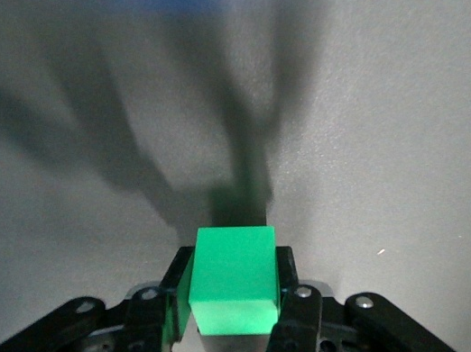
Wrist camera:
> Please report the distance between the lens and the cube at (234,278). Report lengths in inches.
5.3
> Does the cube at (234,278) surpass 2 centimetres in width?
Yes
